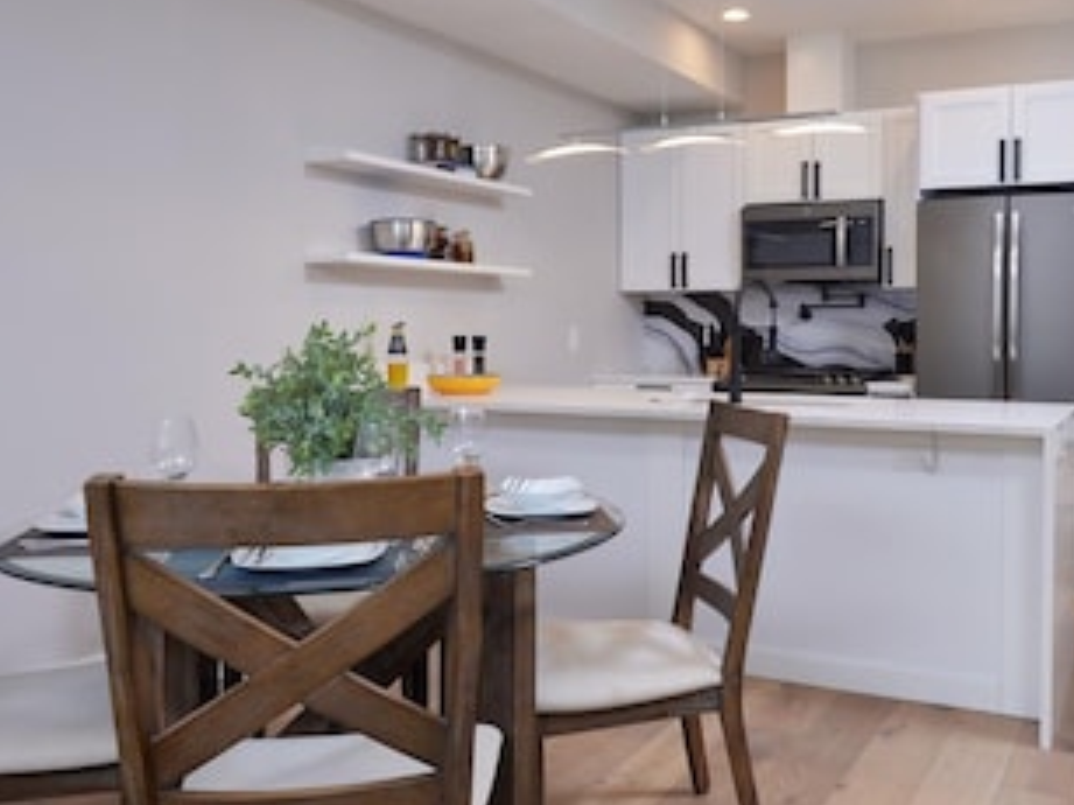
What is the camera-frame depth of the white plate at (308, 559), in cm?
172.3
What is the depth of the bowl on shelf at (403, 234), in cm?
412.5
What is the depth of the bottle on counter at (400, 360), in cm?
409.8
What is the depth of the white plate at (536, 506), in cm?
213.1
